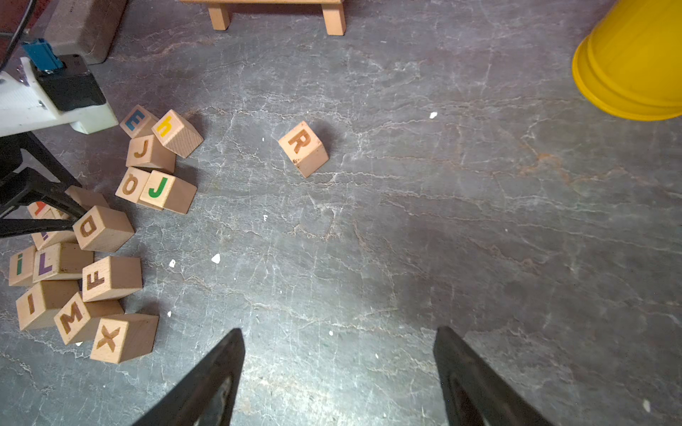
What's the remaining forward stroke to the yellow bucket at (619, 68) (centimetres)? Approx. 13.6 centimetres.
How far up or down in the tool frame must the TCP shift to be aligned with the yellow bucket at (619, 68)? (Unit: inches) Shift 3.7 inches up.
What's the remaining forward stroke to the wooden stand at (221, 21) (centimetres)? Approx. 29.8 centimetres.
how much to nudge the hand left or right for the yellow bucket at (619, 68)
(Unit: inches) Should be 8.0 inches to the right.
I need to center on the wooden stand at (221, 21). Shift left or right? Pretty sure it's left.
